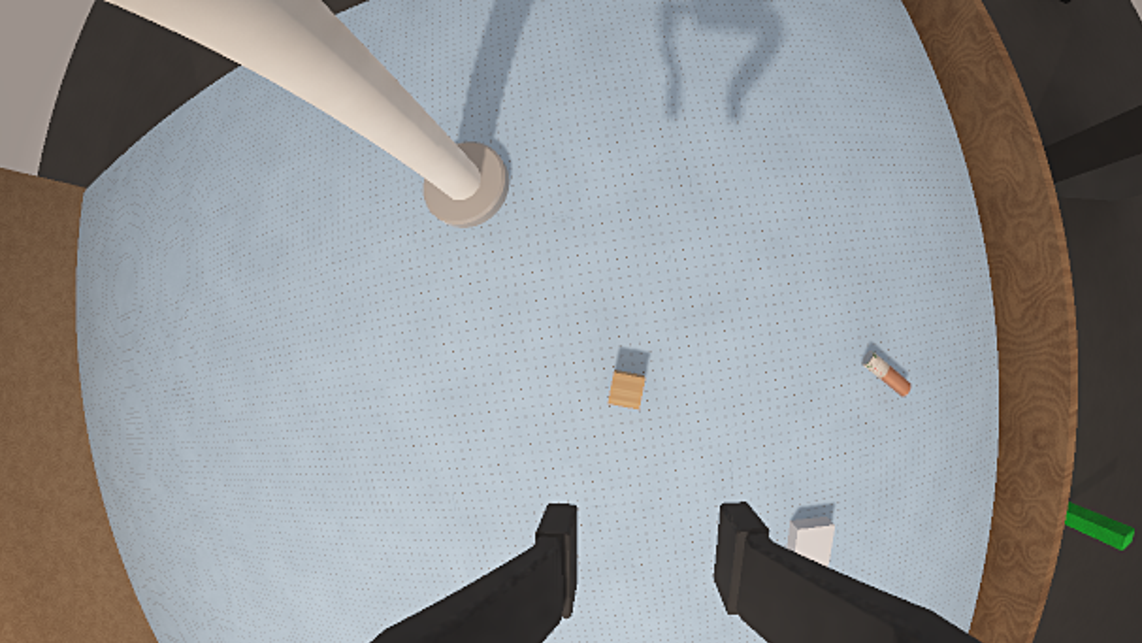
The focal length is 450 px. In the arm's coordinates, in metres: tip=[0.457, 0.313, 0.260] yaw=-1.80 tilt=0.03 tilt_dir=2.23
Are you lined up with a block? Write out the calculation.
Block: pixel (626, 389)
Spot straight below the gripper: (631, 399)
Offset right in the image ~ -0.005 m
Offset up in the image ~ 0.009 m
Image right, in the arm's axes = (cos(yaw), sin(yaw)) = (cos(-1.80), sin(-1.80)) = (-0.227, -0.974)
Image up, in the arm's axes = (-sin(yaw), cos(yaw)) = (0.974, -0.227)
Move = offset right * image right + offset up * image up = -0.005 * (-0.227, -0.974) + 0.009 * (0.974, -0.227) = (0.010, 0.003) m
New position = tip + move = (0.457, 0.313) + (0.010, 0.003) = (0.467, 0.316) m
Length of the move = sqrt(0.010**2 + 0.003**2) = 0.010 m
Lined up (within 0.02 m)? 0.010 < 0.02, so yes
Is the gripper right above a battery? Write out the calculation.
Battery: pixel (886, 374)
Spot straight below the gripper: (631, 399)
Offset right in the image ~ 0.268 m
Offset up in the image ~ 0.021 m
Image right, in the arm's axes = (cos(yaw), sin(yaw)) = (cos(-1.80), sin(-1.80)) = (-0.227, -0.974)
Image up, in the arm's axes = (-sin(yaw), cos(yaw)) = (0.974, -0.227)
Move = offset right * image right + offset up * image up = 0.268 * (-0.227, -0.974) + 0.021 * (0.974, -0.227) = (-0.040, -0.266) m
New position = tip + move = (0.457, 0.313) + (-0.040, -0.266) = (0.417, 0.047) m
Length of the move = sqrt((-0.040)**2 + (-0.266)**2) = 0.269 m
Lined up (within 0.02 m)? 0.269 >= 0.02, so no
